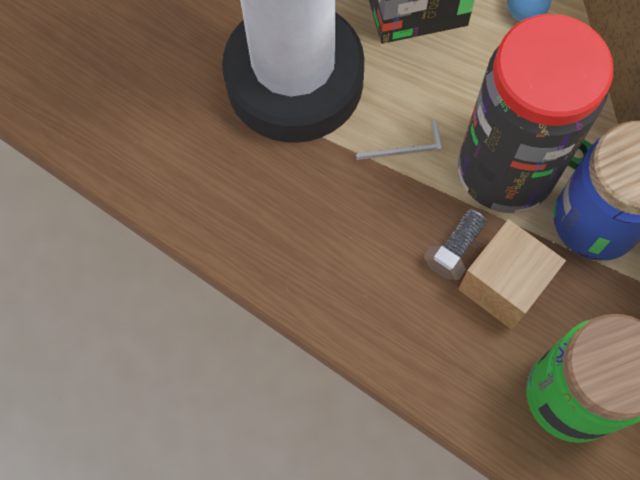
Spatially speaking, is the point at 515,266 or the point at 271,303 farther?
the point at 271,303

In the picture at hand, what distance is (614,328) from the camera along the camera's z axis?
19.58 inches

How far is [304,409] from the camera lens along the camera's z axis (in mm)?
1250

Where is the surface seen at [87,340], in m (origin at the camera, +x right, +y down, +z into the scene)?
(-0.335, 0.145, 1.286)

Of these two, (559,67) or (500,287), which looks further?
(500,287)

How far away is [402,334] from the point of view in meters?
0.607

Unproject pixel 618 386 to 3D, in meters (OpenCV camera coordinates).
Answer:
(0.163, 0.080, 0.487)

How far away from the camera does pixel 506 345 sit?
1.979 feet

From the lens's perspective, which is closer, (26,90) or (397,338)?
(397,338)

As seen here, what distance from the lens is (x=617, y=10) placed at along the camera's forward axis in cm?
62.7

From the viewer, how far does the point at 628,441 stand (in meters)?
0.582

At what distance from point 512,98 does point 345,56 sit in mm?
173

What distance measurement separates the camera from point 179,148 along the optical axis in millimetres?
654

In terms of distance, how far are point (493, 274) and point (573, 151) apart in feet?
0.301

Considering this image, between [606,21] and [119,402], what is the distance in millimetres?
872

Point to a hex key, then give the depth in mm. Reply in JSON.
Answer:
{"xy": [408, 149], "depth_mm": 646}

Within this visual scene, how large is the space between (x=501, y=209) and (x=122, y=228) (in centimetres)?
83.4

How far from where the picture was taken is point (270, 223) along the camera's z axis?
63.4cm
